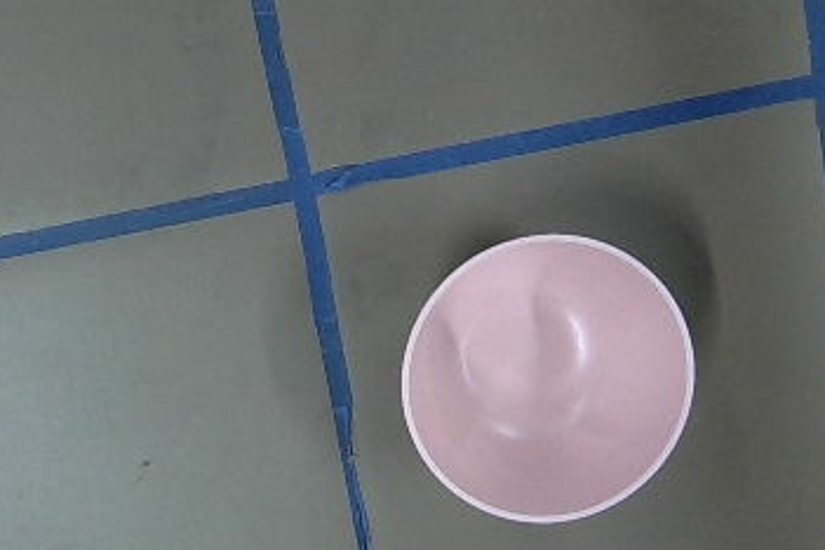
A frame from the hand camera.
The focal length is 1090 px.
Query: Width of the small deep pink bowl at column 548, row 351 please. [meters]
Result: 0.118m
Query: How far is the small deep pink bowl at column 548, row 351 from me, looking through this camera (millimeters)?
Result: The depth is 488mm.
